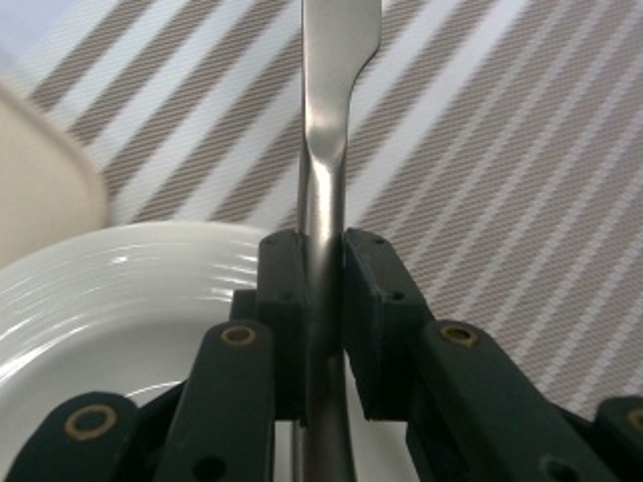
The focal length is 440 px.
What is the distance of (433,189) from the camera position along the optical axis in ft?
0.57

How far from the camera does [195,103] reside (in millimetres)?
170

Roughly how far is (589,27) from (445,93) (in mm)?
69

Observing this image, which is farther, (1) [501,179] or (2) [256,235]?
(1) [501,179]

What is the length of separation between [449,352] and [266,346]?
2.8cm

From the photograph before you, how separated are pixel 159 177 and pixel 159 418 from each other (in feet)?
0.39

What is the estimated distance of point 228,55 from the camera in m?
0.17

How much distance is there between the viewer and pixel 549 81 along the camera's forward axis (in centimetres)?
18.5

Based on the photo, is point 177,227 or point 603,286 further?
point 603,286

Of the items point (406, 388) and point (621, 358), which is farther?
point (621, 358)

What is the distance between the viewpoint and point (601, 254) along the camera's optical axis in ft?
0.58

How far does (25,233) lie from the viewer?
154 millimetres

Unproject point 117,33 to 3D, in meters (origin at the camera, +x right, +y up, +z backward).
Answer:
(-0.084, 0.086, -0.172)

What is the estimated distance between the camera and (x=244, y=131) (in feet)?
0.56

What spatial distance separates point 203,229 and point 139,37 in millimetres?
100

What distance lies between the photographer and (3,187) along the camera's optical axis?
6.14 inches

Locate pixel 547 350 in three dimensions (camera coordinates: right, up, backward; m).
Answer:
(0.082, -0.040, -0.168)

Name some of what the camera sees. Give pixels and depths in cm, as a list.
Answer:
- white plate [57, 310]: 12.4 cm
- striped placemat [507, 181]: 17.6 cm
- metal table knife [328, 151]: 9.8 cm
